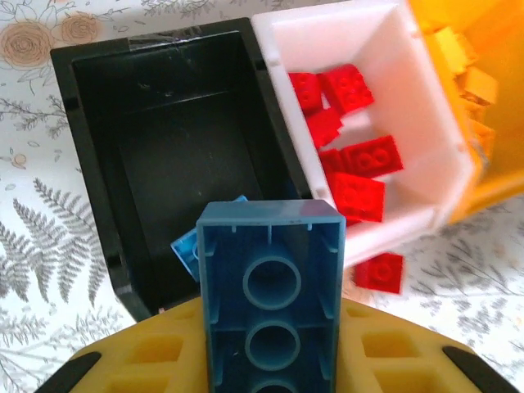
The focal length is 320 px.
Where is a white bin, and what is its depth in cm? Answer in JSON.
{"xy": [372, 34], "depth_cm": 25.5}
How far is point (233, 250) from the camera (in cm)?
7.6
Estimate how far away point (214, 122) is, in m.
0.265
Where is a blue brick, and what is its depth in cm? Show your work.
Position in the image: (272, 254)
Edges: (202, 296), (340, 296)
Apparent size = 340 - 202 = 138 px
Real size ≈ 3.0 cm
Depth = focal length × real size / apparent size = 320 × 3.0 / 138 = 7.0 cm
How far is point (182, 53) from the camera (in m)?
0.202
